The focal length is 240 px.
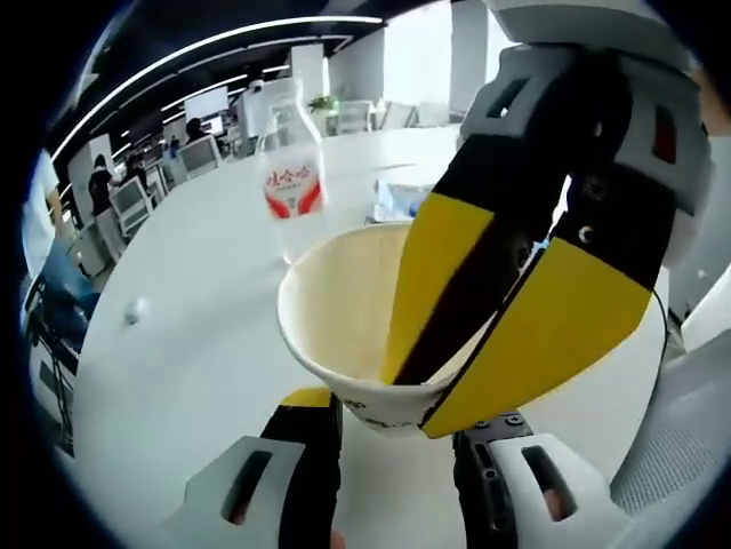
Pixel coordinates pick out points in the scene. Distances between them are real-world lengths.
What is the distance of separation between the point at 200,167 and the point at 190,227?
2284 mm

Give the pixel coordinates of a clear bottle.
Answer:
[291,172]

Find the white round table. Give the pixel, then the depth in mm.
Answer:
[194,378], 138 mm

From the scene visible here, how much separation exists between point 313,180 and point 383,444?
0.618 feet

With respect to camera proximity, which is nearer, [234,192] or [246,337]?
[246,337]

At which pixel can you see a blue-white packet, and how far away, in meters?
[394,200], 0.317 meters

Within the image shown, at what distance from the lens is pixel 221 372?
146 millimetres

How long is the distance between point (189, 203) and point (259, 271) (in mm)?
481

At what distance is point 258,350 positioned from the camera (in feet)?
0.54

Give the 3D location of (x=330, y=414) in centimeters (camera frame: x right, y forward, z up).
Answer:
(-2.1, 7.9, -4.9)

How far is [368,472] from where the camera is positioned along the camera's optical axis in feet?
0.34

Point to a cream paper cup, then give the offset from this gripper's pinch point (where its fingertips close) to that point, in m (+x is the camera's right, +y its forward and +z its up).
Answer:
[343, 309], offset (-0.016, -0.025, 0.039)

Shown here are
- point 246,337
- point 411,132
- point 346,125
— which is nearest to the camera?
point 246,337

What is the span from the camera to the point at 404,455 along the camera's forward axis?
11.3 cm

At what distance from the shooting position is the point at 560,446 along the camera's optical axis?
0.147ft

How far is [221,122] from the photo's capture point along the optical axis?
209.6 centimetres

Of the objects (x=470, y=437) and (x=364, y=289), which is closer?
(x=470, y=437)

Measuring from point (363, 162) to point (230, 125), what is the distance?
132.71 inches

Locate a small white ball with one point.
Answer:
(135, 309)

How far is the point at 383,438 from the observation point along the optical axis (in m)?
0.12

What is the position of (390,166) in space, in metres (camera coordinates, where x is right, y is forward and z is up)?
(0.004, 0.492, 0.253)

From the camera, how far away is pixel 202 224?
337mm
